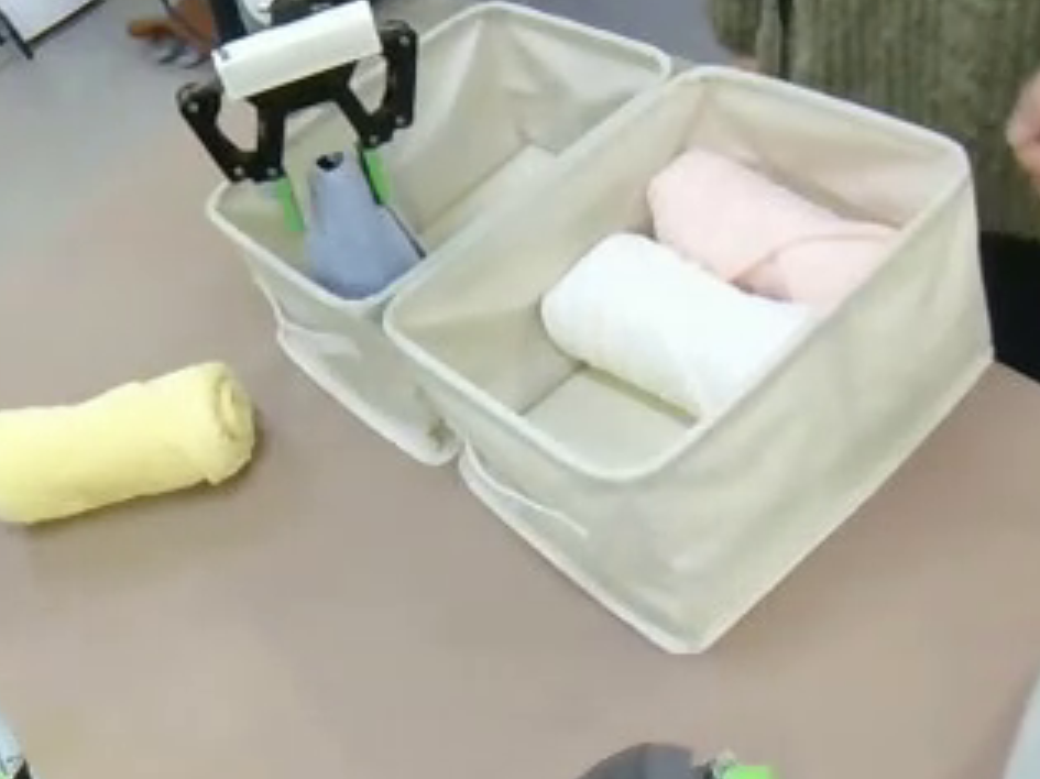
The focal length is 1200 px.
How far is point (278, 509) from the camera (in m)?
0.808
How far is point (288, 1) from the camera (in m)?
0.545
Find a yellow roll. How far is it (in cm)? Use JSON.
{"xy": [163, 434], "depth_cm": 80.7}
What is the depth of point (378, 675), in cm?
68.9
